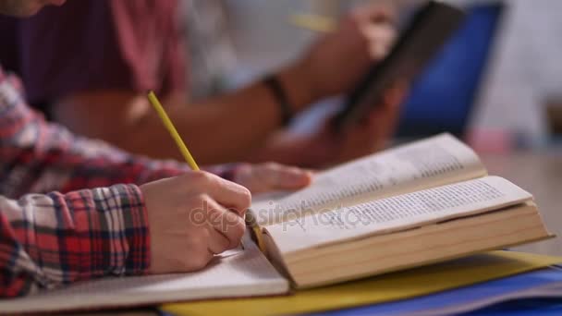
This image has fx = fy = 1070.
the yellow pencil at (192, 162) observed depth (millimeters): 948
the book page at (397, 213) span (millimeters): 213
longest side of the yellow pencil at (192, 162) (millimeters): 172
